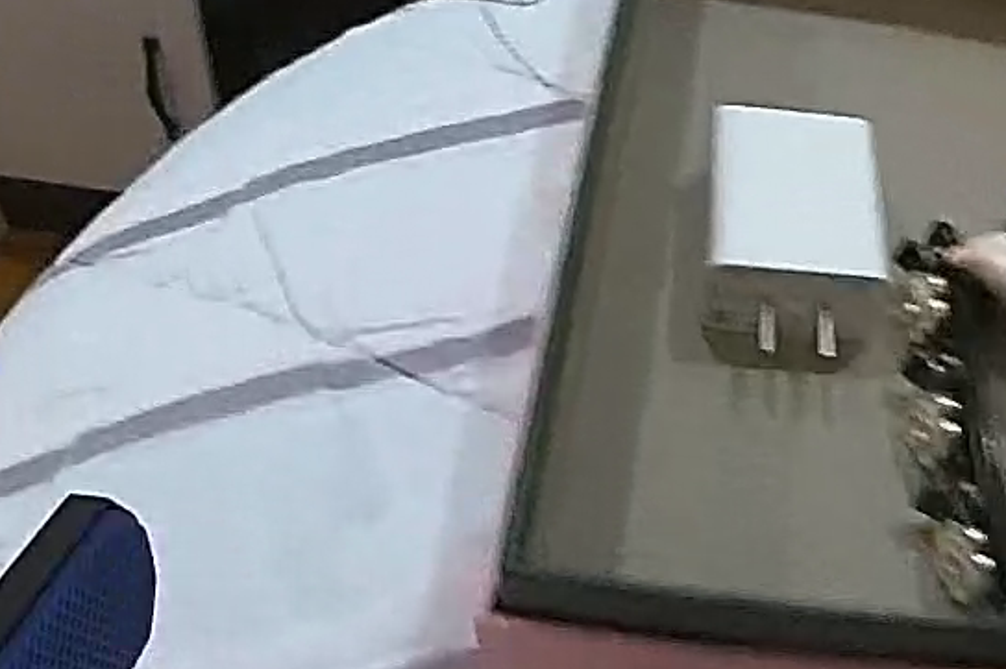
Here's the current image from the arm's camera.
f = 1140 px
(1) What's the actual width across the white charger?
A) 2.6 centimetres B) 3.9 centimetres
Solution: B)
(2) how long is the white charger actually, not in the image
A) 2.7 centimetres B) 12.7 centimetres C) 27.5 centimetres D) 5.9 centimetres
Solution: D)
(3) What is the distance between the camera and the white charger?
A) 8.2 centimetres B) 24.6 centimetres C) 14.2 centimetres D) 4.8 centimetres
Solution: B)
